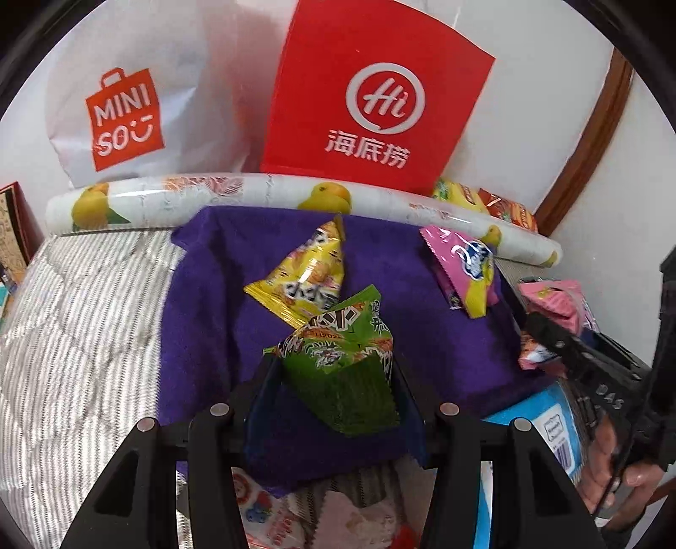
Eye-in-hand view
- Find the depth of the spot at pixel column 445, row 194. Answer in millimetres.
- Maybe 353 mm.
- Distance of the spot at pixel column 445, row 194 relative to the spot at pixel column 235, row 283, in millimetres?
- About 328 mm, straight-line.
- Between the spot at pixel column 365, row 211 and the spot at pixel column 235, row 283, which is nearer the lens?
- The spot at pixel column 235, row 283 is the nearer one.
- How far away from the viewer does the spot at pixel column 372, row 271 sit, in millimetres?
- About 255 mm from the camera.
